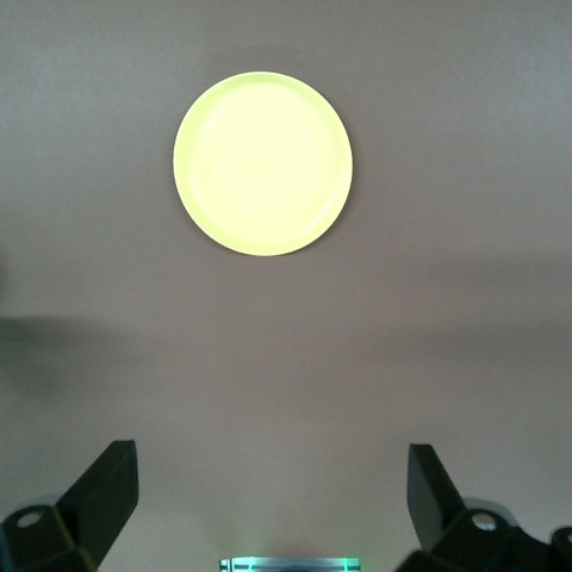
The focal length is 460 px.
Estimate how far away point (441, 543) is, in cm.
10.1
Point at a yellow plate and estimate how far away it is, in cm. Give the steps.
Location: (262, 162)
Endpoints: (262, 72), (262, 255)
Span in pixels = 255 − 72 = 183 px
Physical span ≈ 18.7 cm
Distance = focal length × physical span ÷ span in pixels = 460 × 18.7 ÷ 183 = 47.0 cm
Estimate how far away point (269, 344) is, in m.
0.539
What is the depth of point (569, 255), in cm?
51.1
